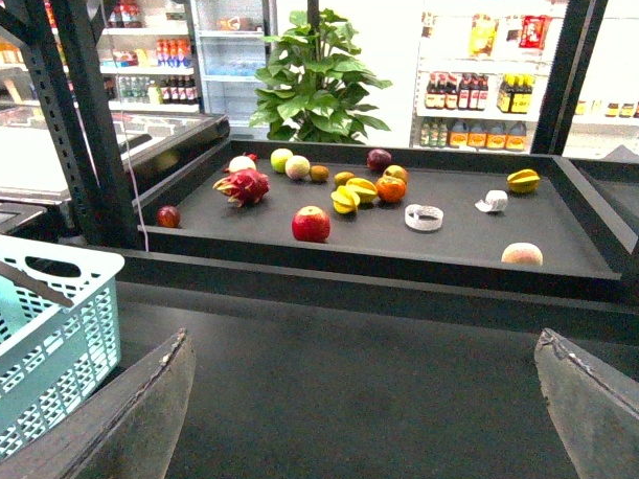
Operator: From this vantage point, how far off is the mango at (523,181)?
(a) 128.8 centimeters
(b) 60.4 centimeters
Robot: (a)
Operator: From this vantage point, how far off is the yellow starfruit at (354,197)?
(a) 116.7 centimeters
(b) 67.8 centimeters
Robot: (a)
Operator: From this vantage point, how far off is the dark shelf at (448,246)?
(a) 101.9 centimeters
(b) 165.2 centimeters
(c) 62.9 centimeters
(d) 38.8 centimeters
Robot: (a)
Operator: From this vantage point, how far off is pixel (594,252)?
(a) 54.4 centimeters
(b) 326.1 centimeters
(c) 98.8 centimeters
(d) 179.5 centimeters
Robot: (c)
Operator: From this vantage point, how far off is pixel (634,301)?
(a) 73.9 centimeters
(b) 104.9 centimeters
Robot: (a)
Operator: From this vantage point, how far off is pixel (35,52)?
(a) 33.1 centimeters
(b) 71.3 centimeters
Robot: (b)
